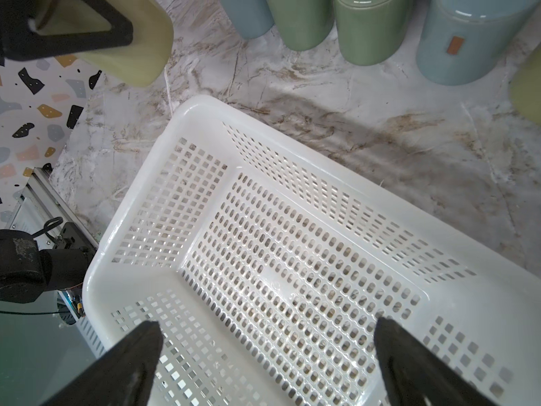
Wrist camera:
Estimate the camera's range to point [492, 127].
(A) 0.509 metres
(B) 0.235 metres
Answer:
B
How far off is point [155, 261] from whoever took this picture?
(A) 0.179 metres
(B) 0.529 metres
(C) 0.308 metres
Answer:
C
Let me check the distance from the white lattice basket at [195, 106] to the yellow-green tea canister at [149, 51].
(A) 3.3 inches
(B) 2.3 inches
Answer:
B
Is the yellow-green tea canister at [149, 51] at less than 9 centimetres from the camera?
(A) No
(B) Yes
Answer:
A
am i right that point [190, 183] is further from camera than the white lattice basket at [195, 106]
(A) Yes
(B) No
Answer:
A
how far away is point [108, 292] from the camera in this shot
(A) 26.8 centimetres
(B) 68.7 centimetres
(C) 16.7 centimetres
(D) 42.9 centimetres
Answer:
A
